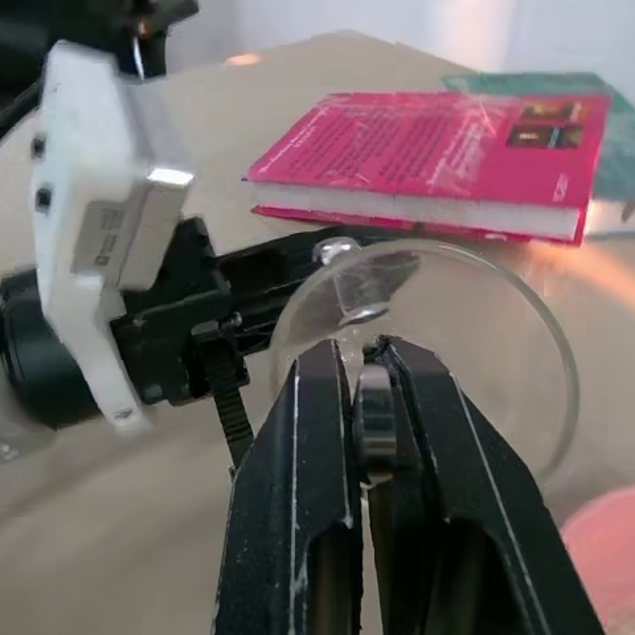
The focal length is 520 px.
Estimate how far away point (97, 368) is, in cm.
15.0
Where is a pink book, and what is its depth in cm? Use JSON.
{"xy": [488, 166], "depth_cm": 34.0}
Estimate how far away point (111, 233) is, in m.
0.127
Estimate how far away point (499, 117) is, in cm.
38.7
